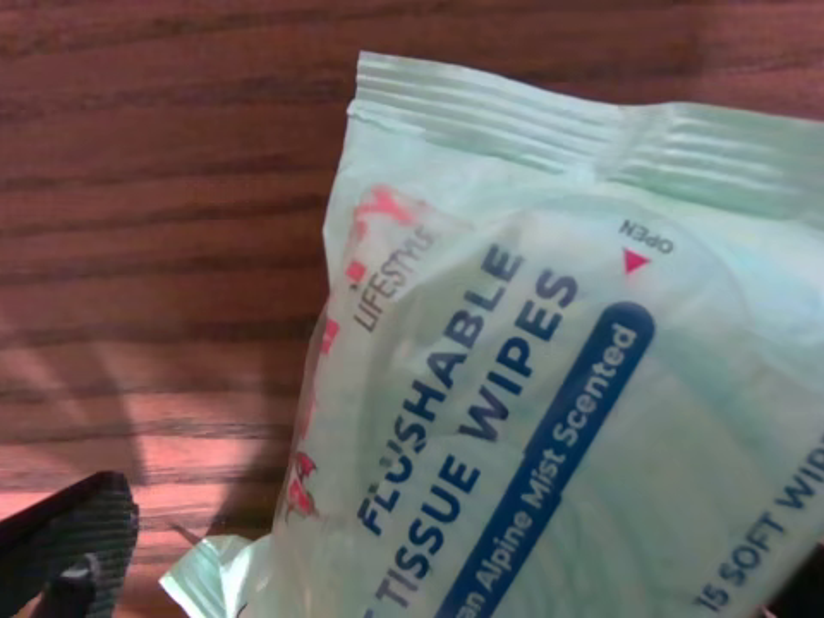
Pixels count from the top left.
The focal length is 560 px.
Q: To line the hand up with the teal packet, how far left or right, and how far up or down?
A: 2.1 cm right and 4.4 cm up
